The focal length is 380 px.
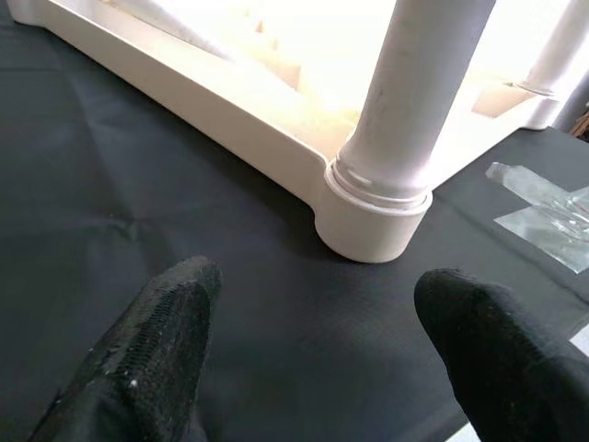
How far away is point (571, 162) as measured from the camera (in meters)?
0.360

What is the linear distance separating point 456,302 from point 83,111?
0.925 ft

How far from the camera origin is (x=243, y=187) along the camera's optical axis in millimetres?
225

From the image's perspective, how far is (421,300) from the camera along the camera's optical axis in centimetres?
10.1

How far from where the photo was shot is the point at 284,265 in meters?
0.179

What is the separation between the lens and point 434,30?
0.125 metres

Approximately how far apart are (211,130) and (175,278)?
189mm

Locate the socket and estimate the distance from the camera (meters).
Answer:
[373, 222], 0.169 meters

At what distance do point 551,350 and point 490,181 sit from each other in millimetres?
258

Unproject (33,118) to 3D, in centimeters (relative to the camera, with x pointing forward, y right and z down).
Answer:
(25.0, -17.9, -7.0)

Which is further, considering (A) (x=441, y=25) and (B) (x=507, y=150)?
(B) (x=507, y=150)

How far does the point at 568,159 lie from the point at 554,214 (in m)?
0.139

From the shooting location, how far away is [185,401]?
0.074 meters

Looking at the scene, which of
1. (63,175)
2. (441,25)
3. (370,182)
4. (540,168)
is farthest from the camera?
(540,168)

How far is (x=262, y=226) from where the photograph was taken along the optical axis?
199 millimetres

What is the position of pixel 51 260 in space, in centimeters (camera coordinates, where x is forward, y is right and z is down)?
(15.9, -10.6, 1.6)

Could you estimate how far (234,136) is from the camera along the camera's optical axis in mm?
236

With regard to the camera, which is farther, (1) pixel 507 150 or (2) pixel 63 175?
(1) pixel 507 150
